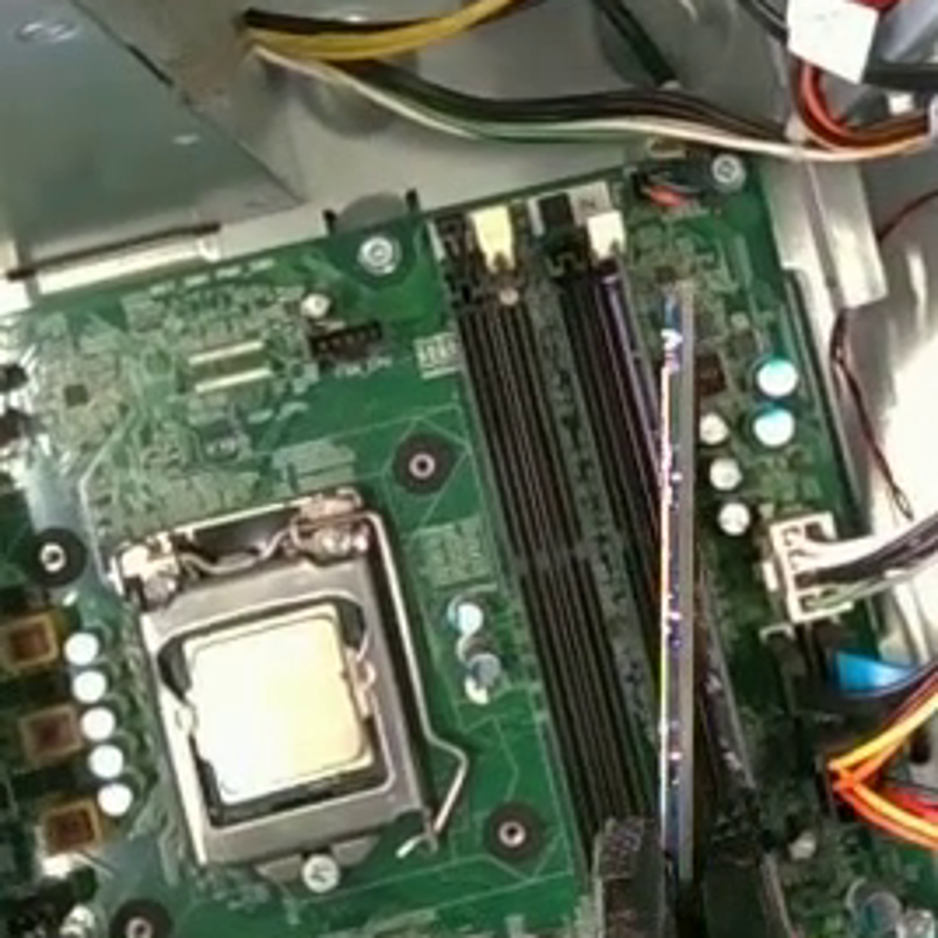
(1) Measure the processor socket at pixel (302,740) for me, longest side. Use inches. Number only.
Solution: 2.8
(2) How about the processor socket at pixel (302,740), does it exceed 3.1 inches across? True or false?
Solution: false
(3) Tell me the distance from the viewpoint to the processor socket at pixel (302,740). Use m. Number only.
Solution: 0.268
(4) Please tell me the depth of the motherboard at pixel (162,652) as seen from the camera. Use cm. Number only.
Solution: 26.9
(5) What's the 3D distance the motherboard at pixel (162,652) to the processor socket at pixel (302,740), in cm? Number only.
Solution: 3.2
